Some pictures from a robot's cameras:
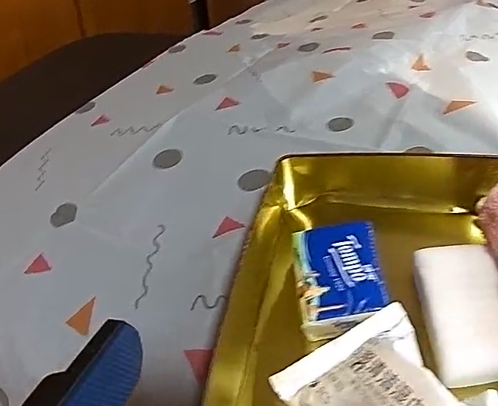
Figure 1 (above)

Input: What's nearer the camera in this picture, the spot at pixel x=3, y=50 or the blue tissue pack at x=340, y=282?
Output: The blue tissue pack at x=340, y=282.
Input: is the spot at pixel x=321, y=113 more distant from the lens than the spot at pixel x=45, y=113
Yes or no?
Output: No.
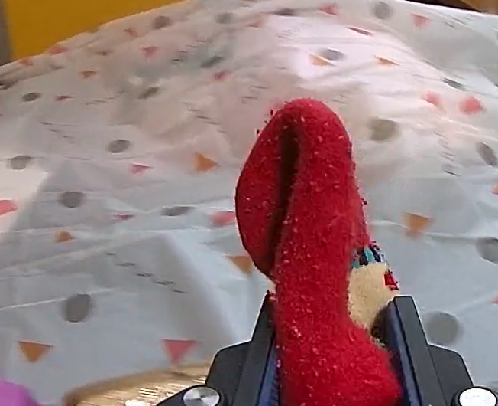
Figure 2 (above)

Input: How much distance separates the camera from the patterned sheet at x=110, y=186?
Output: 54.0 cm.
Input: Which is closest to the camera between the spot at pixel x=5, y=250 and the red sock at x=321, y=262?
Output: The red sock at x=321, y=262.
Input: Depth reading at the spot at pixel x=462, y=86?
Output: 56.8 cm.
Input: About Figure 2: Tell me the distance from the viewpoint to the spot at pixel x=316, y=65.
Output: 55.8 cm.
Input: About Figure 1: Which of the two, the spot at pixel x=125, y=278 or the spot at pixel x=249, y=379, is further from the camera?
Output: The spot at pixel x=125, y=278.
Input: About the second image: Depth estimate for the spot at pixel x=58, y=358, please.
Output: 35.6 cm.
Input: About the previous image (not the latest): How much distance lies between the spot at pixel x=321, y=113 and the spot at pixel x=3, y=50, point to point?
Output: 71.6 cm.
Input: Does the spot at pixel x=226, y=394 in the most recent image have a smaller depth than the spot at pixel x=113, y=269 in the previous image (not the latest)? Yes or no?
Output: Yes.
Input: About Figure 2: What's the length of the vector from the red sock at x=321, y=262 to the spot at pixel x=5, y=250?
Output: 45.6 cm.
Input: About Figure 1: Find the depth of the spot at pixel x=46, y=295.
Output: 35.0 cm.
